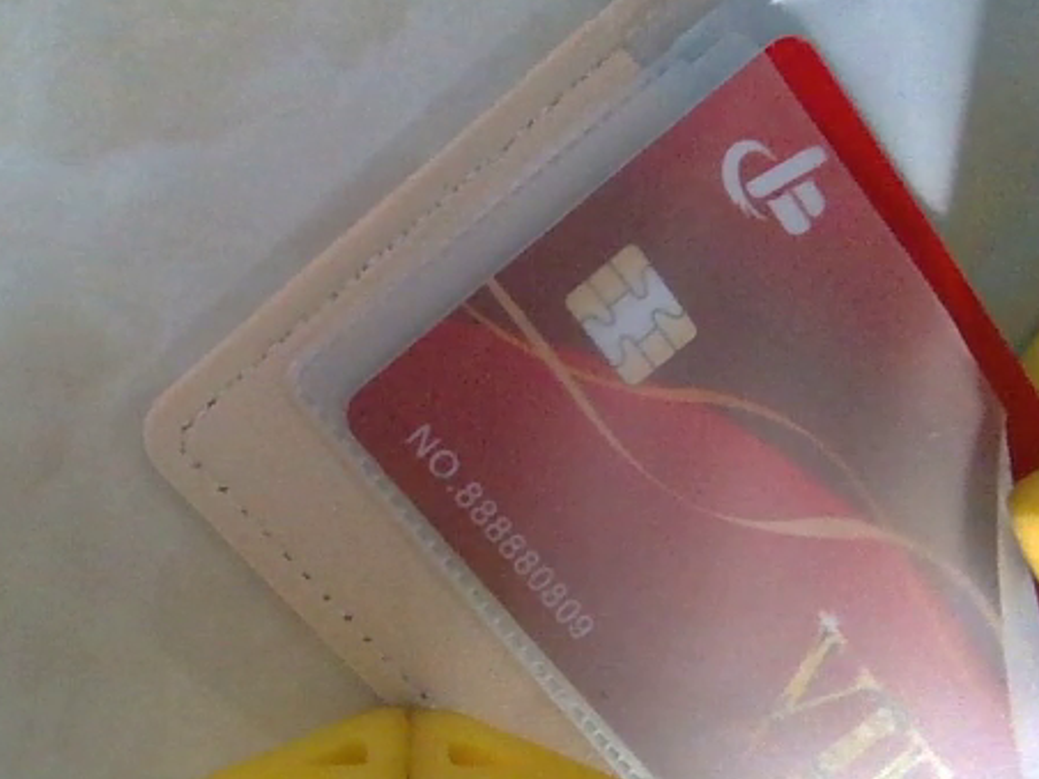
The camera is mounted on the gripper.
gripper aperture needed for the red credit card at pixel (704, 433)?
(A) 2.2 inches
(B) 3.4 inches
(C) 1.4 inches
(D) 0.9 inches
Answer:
(A)
